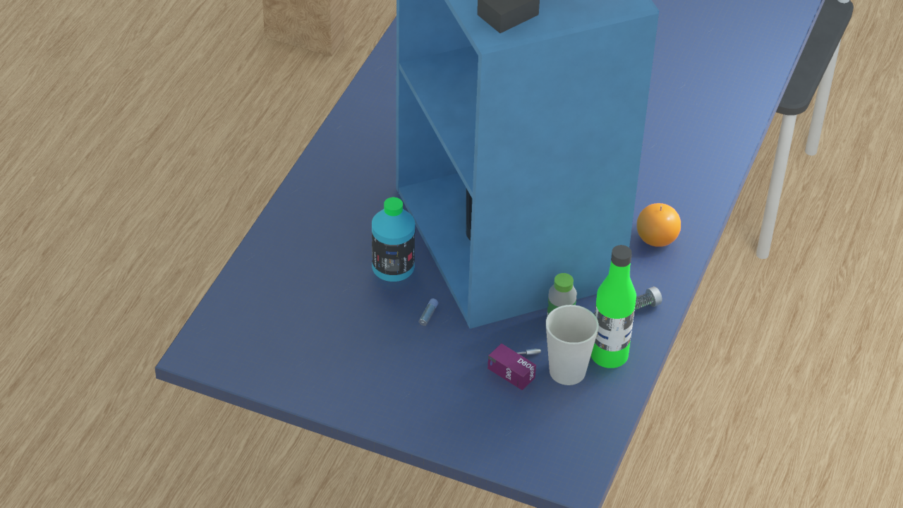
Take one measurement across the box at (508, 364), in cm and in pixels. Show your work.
Real size: about 7.7 cm
Endpoints: (491, 353), (532, 379)
Size in pixels = sqrt((532 - 491)^2 + (379 - 353)^2) = 49 px
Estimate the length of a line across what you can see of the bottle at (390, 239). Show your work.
Real size: about 6.8 cm
Endpoints: (372, 239), (414, 239)
Size in pixels = 414 - 372 = 42 px
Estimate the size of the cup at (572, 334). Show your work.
Real size: about 12.4 cm
Endpoints: (572, 305), (572, 384)
Size in pixels = 384 - 305 = 79 px
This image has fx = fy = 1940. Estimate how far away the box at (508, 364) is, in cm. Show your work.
Depth = focal length * real size / size in pixels = 1940 * 7.7 / 49 = 304.9 cm
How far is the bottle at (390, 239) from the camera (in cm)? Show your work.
Depth = focal length * real size / size in pixels = 1940 * 6.8 / 42 = 314.1 cm
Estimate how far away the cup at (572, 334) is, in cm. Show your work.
Depth = focal length * real size / size in pixels = 1940 * 12.4 / 79 = 304.5 cm
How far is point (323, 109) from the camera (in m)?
4.693
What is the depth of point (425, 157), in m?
3.281
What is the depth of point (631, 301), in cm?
295.6
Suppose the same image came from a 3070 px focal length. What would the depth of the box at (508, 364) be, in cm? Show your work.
Depth = focal length * real size / size in pixels = 3070 * 7.7 / 49 = 482.4 cm
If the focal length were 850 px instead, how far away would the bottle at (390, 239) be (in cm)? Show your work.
Depth = focal length * real size / size in pixels = 850 * 6.8 / 42 = 137.6 cm
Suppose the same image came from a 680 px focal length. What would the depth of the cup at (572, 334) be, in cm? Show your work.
Depth = focal length * real size / size in pixels = 680 * 12.4 / 79 = 106.7 cm
